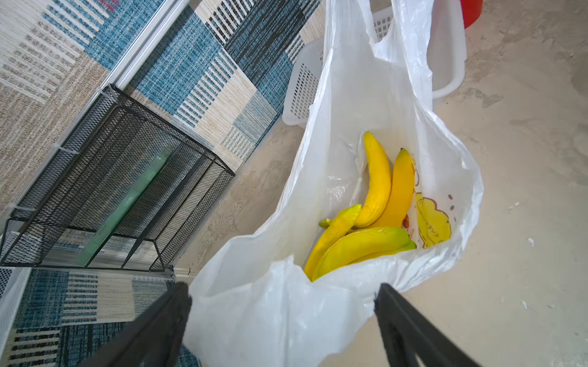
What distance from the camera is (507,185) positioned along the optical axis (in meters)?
0.33

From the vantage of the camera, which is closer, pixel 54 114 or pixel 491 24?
pixel 54 114

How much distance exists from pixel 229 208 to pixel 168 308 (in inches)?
23.26

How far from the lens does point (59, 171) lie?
41.9 centimetres

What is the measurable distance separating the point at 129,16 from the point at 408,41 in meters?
0.51

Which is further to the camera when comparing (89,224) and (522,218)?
(89,224)

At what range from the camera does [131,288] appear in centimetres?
58.1

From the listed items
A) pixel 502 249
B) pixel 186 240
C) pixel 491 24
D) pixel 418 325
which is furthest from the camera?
pixel 186 240

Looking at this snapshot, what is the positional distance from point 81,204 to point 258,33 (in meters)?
0.60

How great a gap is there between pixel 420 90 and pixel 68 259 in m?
0.77

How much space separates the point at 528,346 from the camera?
0.26 metres

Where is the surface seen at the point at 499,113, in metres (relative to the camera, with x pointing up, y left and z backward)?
(0.110, -0.392, -0.373)

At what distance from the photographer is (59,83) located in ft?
1.26

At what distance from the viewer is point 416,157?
8.41 inches

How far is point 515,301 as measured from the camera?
0.907ft

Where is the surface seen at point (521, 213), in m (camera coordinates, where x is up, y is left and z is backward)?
(-0.049, -0.355, -0.307)

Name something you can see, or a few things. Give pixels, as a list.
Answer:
- plastic bag (271,317)

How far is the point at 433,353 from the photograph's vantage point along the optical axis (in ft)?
0.20
